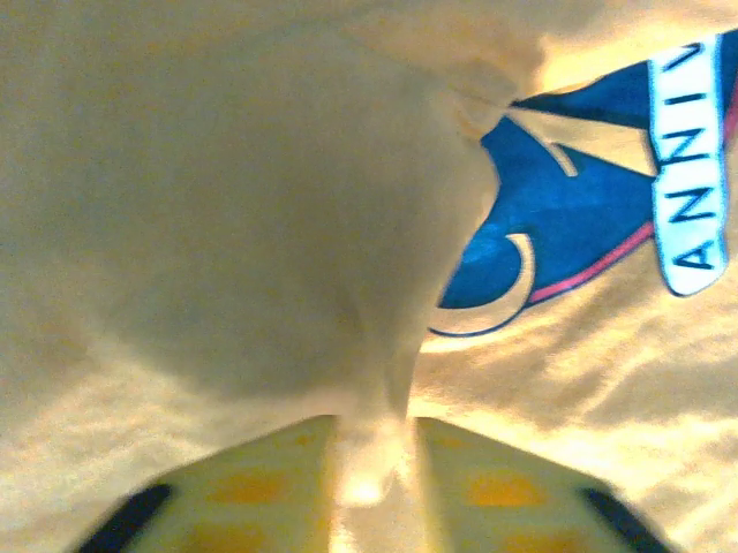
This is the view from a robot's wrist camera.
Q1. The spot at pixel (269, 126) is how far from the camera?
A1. 11.5cm

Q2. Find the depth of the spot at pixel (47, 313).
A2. 12.2cm

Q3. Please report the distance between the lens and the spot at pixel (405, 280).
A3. 12.1cm

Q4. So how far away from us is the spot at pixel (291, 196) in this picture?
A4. 11.7cm

